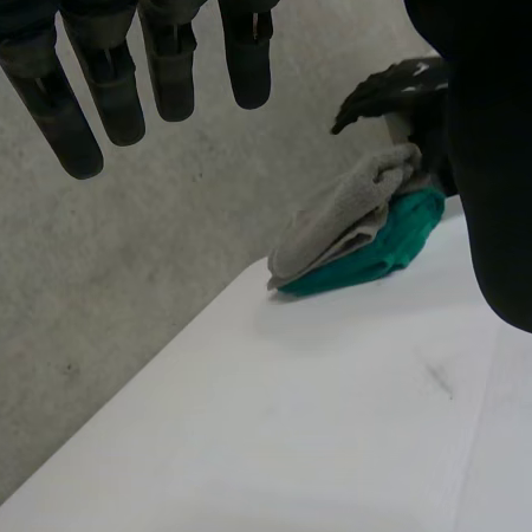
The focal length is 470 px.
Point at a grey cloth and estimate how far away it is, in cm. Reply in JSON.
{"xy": [344, 216], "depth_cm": 53.1}
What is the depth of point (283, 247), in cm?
61.4
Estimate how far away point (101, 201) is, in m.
0.753
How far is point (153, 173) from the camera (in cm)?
84.1
